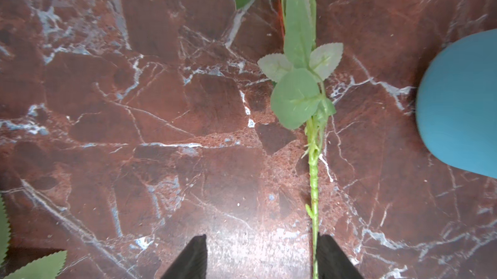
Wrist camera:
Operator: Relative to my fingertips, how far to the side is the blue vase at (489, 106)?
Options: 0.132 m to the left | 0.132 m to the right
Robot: 0.132 m to the right
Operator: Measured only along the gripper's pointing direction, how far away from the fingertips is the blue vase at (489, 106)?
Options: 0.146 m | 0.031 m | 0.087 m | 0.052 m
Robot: 0.052 m
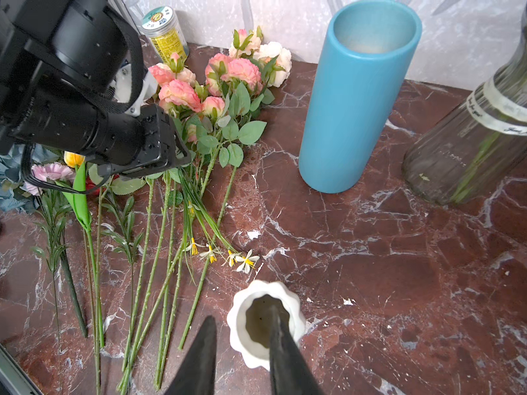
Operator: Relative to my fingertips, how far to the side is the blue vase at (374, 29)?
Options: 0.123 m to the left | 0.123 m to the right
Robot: 0.123 m to the right
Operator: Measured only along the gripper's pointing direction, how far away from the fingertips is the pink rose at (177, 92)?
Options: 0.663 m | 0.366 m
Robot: 0.366 m
